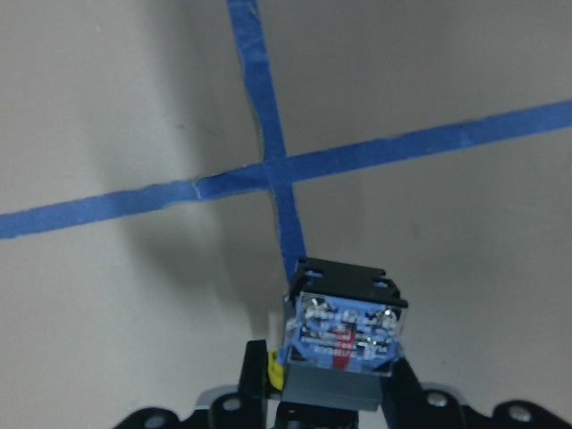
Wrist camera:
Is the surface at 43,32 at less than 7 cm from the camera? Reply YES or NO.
NO.

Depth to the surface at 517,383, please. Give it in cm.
18.9 cm.

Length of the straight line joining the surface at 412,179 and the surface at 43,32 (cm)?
14.1 cm.

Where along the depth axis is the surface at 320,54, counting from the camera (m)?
0.145 m.

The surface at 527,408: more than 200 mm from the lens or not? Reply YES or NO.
NO.

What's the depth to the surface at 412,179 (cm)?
15.9 cm.

